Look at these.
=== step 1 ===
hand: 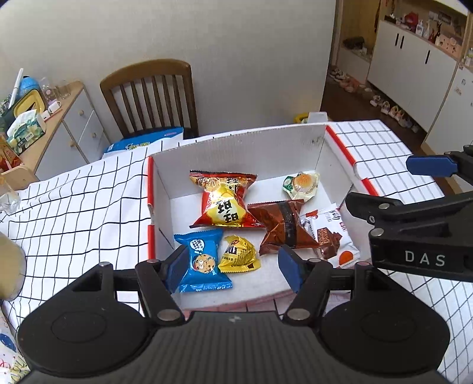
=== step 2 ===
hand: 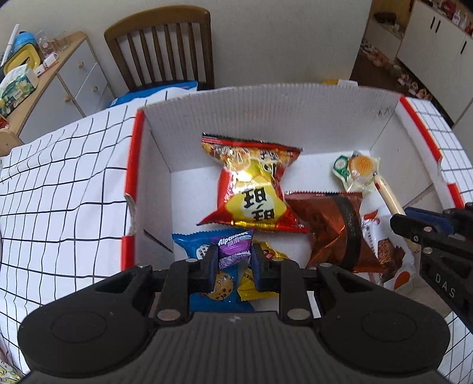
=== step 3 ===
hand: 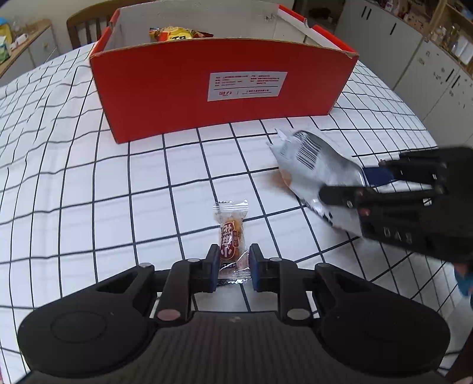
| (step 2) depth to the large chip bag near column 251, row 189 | 181 millimetres |
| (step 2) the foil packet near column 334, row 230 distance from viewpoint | 164 millimetres |
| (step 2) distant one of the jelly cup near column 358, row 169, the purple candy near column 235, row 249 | the jelly cup |
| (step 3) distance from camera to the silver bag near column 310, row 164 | 177 millimetres |
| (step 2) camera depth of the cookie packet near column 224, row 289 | 173 millimetres |
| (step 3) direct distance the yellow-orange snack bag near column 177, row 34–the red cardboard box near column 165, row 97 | 146 millimetres |
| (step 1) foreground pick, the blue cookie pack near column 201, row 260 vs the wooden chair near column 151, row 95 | the blue cookie pack |
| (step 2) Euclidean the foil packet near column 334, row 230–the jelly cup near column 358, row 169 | 101 millimetres |
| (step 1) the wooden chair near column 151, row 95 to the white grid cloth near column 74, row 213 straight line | 775 millimetres |
